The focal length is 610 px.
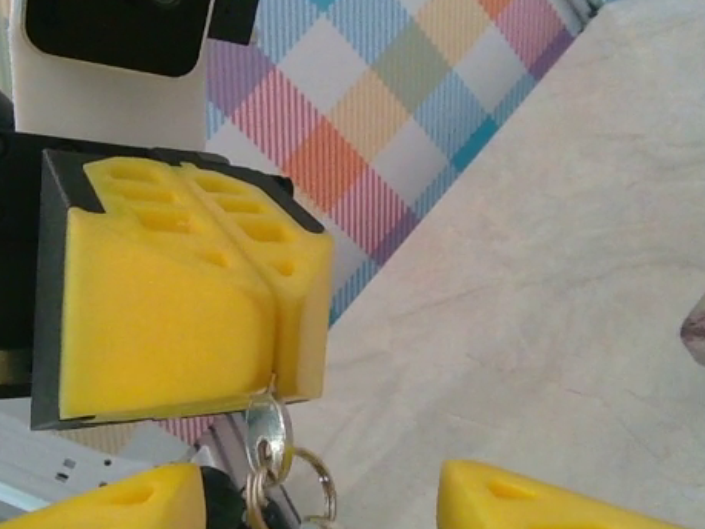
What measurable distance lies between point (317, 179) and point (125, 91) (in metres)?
0.634

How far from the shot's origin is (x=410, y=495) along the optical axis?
481 millimetres

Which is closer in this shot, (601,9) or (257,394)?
(257,394)

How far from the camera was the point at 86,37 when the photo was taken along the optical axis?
0.134 metres

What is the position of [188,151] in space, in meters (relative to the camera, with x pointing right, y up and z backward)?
(-0.044, 0.030, -0.157)

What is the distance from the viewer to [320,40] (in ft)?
2.435

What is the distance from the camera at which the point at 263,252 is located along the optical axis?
0.102 metres

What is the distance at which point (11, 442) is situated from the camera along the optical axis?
1.349 ft

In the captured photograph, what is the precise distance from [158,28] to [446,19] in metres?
0.737

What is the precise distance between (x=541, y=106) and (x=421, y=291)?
0.927 ft

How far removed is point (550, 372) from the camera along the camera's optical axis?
470 millimetres

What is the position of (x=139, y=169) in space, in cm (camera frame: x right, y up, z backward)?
(-4.4, 2.0, -12.2)

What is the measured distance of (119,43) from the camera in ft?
0.451

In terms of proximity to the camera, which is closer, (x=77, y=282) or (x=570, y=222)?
(x=77, y=282)

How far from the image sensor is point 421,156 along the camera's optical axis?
32.73 inches

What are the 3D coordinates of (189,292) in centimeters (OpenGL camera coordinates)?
(-2.4, -0.4, -8.7)

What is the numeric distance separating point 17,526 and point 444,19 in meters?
0.832

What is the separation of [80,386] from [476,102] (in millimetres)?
826

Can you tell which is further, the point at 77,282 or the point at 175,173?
the point at 175,173

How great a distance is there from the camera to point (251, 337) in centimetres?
8.7

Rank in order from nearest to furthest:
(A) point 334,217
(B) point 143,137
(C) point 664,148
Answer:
1. (B) point 143,137
2. (C) point 664,148
3. (A) point 334,217

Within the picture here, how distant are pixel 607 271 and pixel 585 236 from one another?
54mm

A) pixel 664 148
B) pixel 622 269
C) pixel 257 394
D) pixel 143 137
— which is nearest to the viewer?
pixel 257 394
